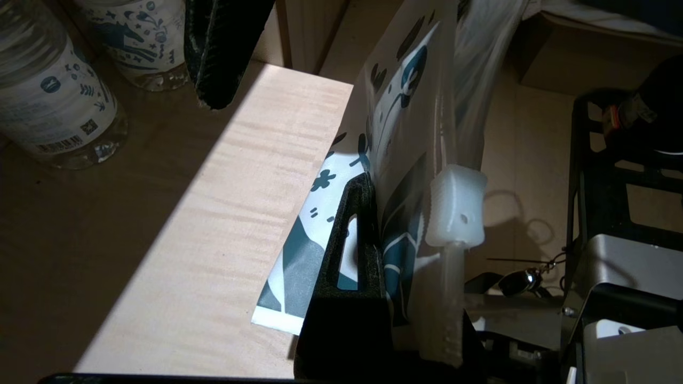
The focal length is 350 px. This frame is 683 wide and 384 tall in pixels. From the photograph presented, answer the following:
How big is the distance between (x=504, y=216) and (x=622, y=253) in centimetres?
84.4

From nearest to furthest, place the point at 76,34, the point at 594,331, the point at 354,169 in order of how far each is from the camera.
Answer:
the point at 354,169 → the point at 76,34 → the point at 594,331

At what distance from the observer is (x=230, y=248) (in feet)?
0.761

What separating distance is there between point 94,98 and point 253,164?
0.365 ft

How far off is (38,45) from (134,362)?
185mm

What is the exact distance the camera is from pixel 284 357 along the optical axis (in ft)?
0.663

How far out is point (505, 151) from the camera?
1.271 m

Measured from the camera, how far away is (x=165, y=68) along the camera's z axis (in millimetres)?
277

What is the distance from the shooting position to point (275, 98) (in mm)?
299

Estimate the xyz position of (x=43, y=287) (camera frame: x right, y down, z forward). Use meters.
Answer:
(-0.187, 0.056, 0.215)

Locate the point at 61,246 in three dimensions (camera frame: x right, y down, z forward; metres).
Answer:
(-0.187, 0.033, 0.229)

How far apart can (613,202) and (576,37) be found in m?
1.156

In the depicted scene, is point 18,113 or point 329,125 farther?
point 329,125

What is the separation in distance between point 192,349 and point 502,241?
1076 mm

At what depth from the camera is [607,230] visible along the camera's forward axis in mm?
354

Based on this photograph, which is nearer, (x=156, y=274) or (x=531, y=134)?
(x=156, y=274)

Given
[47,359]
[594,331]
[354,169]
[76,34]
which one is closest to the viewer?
[354,169]

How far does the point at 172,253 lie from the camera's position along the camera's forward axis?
0.751ft

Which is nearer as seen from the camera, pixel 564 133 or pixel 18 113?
pixel 18 113

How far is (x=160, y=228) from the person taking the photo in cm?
23.7

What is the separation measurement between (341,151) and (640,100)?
0.406 m

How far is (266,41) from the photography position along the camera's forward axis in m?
0.300

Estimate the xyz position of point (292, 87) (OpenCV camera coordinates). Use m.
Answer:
(-0.044, -0.097, 0.306)
